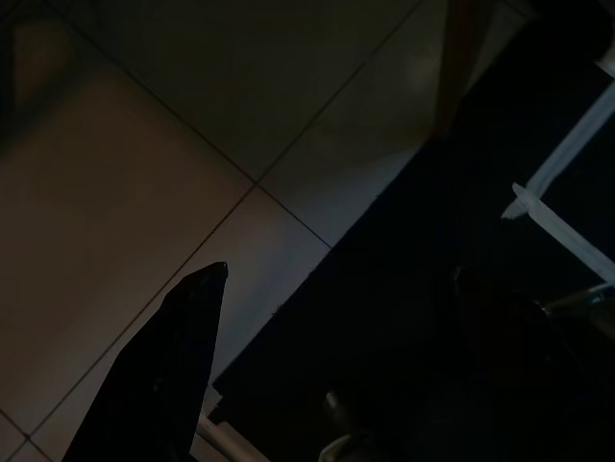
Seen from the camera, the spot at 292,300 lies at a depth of 0.634 m.
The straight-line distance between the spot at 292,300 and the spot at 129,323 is 0.268 m.
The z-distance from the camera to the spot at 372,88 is 0.677 m.
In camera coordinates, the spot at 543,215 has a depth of 0.641 m.
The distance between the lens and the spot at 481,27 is 0.371 m.
